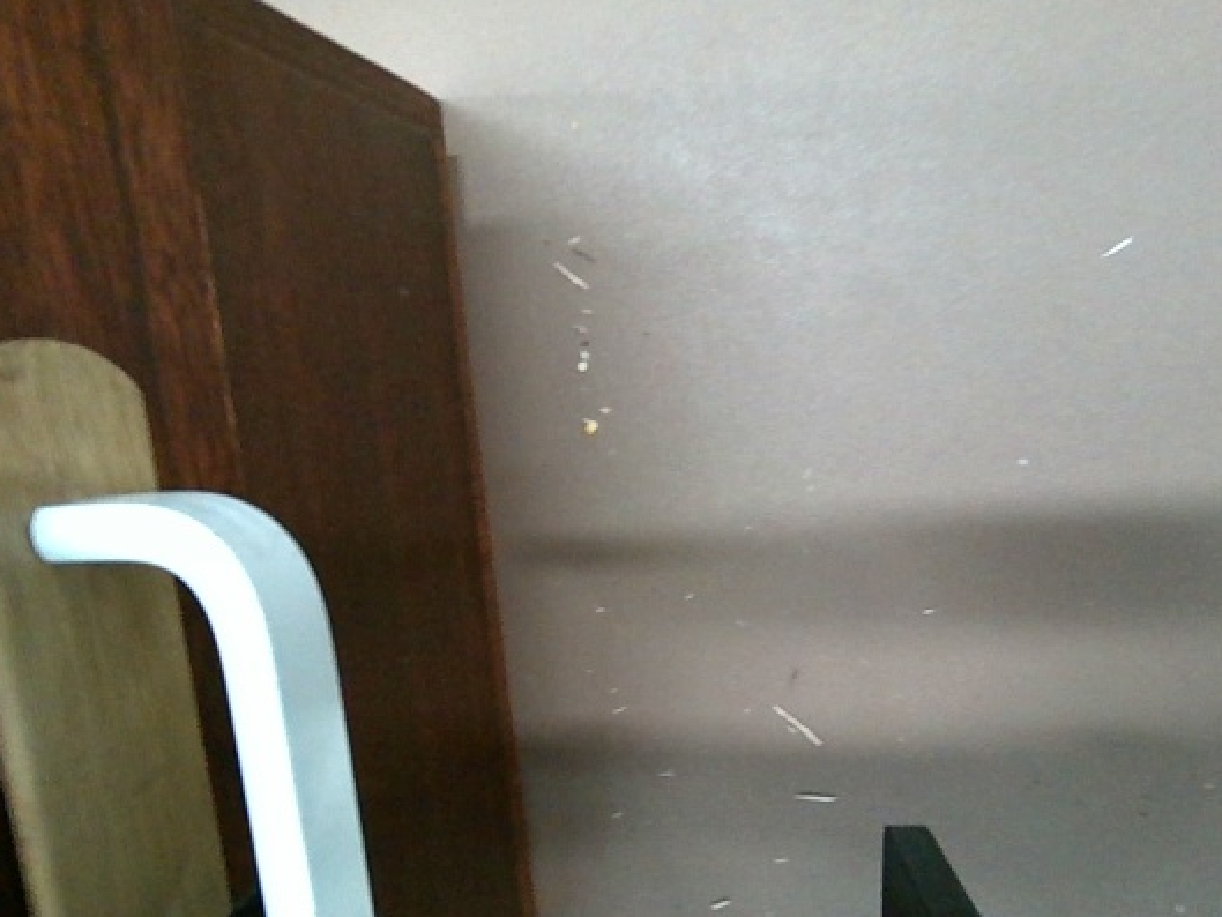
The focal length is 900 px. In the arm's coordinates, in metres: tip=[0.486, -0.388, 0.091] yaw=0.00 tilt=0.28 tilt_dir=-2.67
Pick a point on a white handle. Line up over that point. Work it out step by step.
White handle: at (220, 546)
Going straight down, the gripper lands at: (727, 666)
Offset right in the image: about -0.033 m
Offset up in the image: about 0.071 m
Image right, in the arm's axes = (cos(yaw), sin(yaw)) = (cos(0.00), sin(0.00)) = (1.000, 0.000)
Image up, in the arm's axes = (-sin(yaw), cos(yaw)) = (0.000, 1.000)
Move = offset right * image right + offset up * image up = -0.033 * (1.000, 0.000) + 0.071 * (0.000, 1.000) = (-0.033, 0.071) m
Target = tip + move = (0.486, -0.388) + (-0.033, 0.071) = (0.453, -0.317) m
Length of the move = sqrt((-0.033)^2 + 0.071^2) = 0.078 m
Lined up before the move (within 0.02 m)? 0.078 >= 0.02, so no
